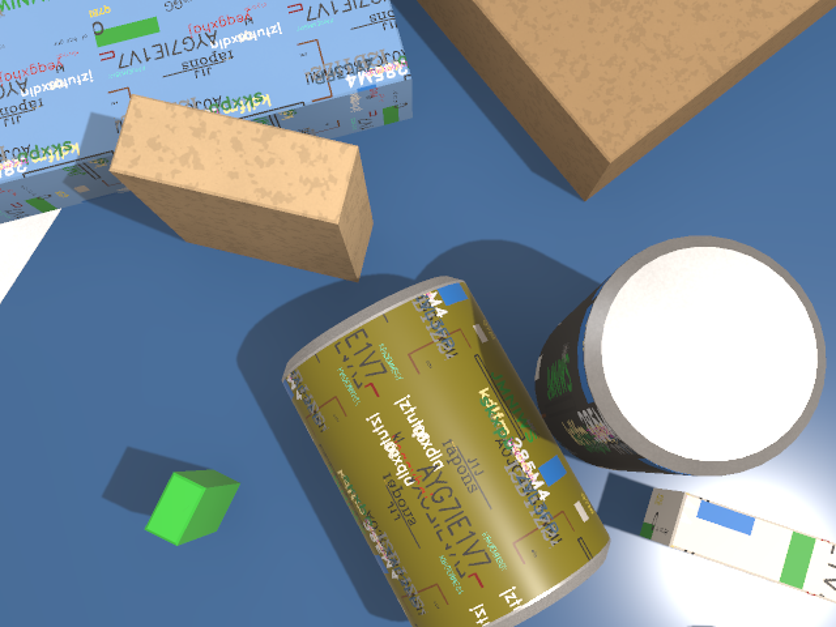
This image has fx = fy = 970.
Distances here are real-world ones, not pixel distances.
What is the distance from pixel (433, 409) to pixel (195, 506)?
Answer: around 3.3 in
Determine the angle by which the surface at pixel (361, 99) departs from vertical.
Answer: around 0 degrees
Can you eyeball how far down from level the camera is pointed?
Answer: around 82 degrees
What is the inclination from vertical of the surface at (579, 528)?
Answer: around 43 degrees
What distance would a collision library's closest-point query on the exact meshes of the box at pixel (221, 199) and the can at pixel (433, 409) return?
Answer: around 0.8 in
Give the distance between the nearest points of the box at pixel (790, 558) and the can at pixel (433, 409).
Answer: around 0.7 in
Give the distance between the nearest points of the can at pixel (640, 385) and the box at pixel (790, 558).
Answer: around 0.3 in
